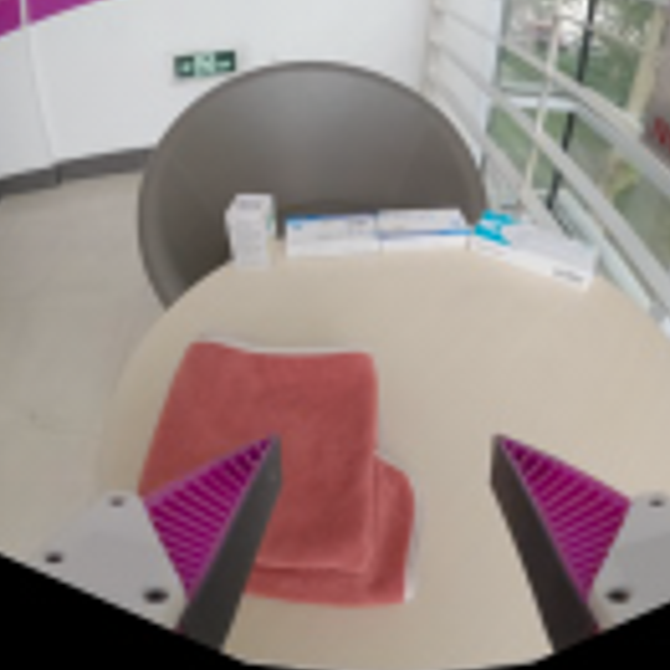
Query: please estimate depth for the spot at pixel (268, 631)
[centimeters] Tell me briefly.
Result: The spot at pixel (268, 631) sits 25.8 cm from the camera.
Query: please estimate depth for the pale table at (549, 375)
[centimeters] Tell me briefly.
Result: The pale table at (549, 375) sits 39.0 cm from the camera.
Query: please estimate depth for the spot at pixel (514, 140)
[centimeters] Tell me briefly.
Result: The spot at pixel (514, 140) sits 240.1 cm from the camera.
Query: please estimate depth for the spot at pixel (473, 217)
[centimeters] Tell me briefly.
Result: The spot at pixel (473, 217) sits 92.8 cm from the camera.
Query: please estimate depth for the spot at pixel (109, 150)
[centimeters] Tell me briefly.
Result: The spot at pixel (109, 150) sits 220.0 cm from the camera.
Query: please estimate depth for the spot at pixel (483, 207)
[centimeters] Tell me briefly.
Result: The spot at pixel (483, 207) sits 94.3 cm from the camera.
